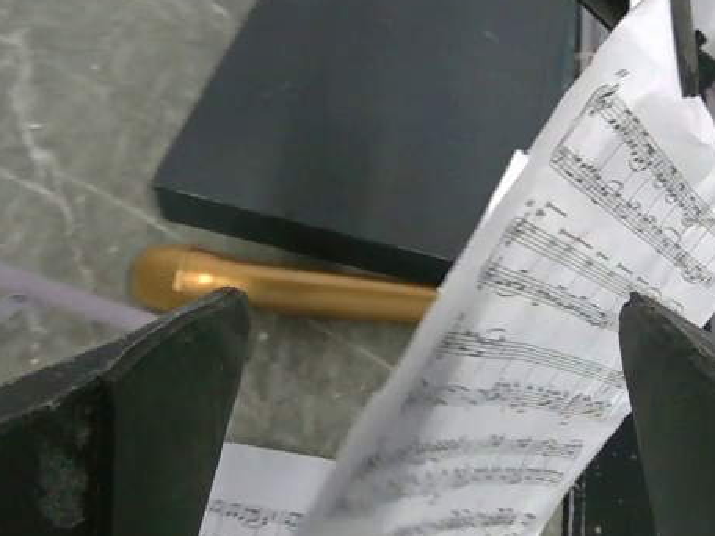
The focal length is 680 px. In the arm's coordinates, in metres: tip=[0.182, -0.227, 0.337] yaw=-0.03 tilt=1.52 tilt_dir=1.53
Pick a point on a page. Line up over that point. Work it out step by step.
Page: at (643, 207)
Going straight down, the gripper lands at: (404, 409)
Error right in the image ~ 0.079 m
Error up in the image ~ 0.072 m
Image right, in the arm's axes = (cos(yaw), sin(yaw)) = (cos(-0.03), sin(-0.03)) = (1.000, -0.030)
Image up, in the arm's axes = (-sin(yaw), cos(yaw)) = (0.030, 1.000)
Move = error right * image right + error up * image up = 0.079 * (1.000, -0.030) + 0.072 * (0.030, 1.000) = (0.081, 0.070) m
Goal = tip + move = (0.182, -0.227) + (0.081, 0.070) = (0.263, -0.157) m
Length of the move = sqrt(0.081**2 + 0.070**2) = 0.107 m
Lined up already (within 0.02 m)? 0.107 >= 0.02, so no
